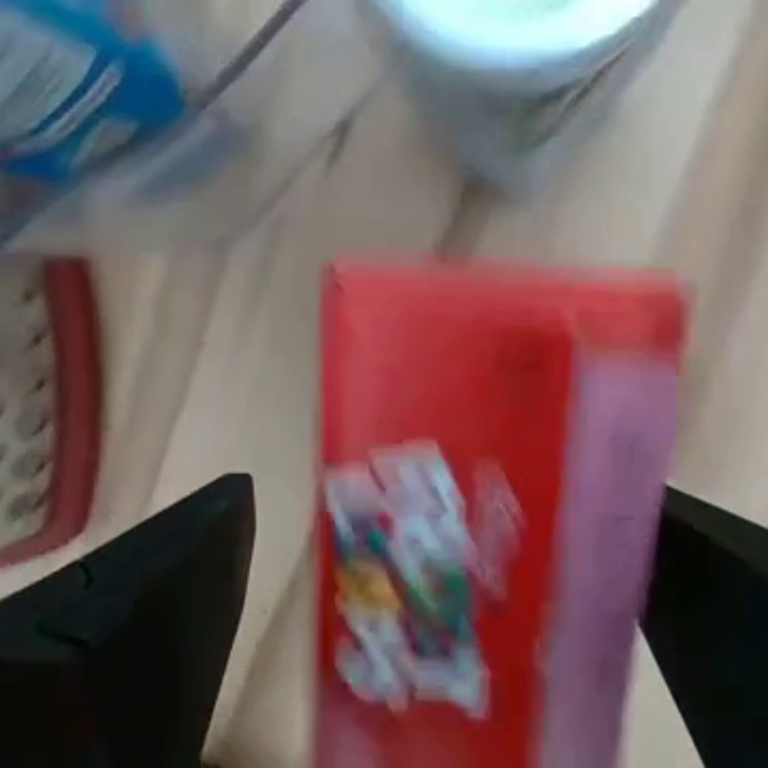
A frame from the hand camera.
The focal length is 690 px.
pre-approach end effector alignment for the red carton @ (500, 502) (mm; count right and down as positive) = [4, -17]
